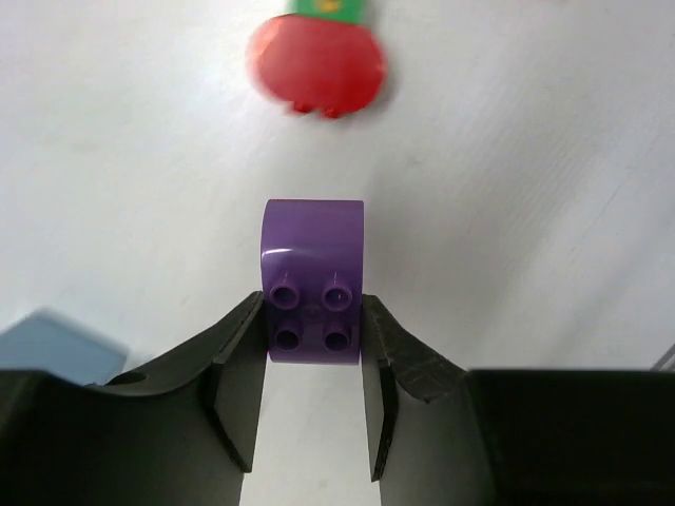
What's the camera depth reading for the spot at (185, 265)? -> 269 millimetres
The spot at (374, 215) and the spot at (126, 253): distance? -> 163 millimetres
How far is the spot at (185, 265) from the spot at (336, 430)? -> 163 millimetres
